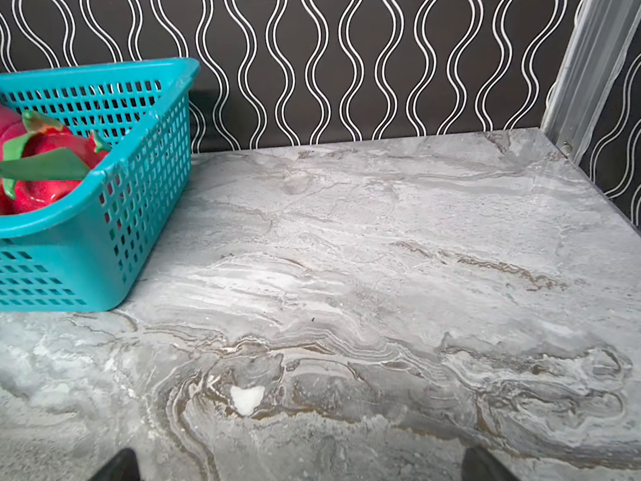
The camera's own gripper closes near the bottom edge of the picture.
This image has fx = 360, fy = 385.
Determine the axial distance between the fingertips and the teal perforated basket near [62, 256]. Measure in inches. Use a full sentence.
To be level with the teal perforated basket near [62, 256], the gripper must still advance 5.3 inches.
Which way is the teal perforated basket near [62, 256] from the fingertips, left or right, and how far, in inches? Use a full sentence.
The TCP must translate sideways to align with the teal perforated basket near [62, 256], by 5.9 inches left.
